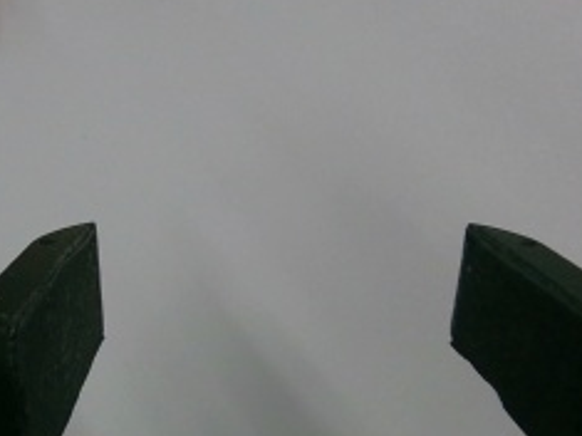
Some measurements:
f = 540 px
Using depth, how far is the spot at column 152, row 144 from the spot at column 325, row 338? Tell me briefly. Close to 9.4 cm.
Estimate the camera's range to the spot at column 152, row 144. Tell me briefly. About 19.8 cm from the camera.
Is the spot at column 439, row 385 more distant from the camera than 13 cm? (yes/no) Yes
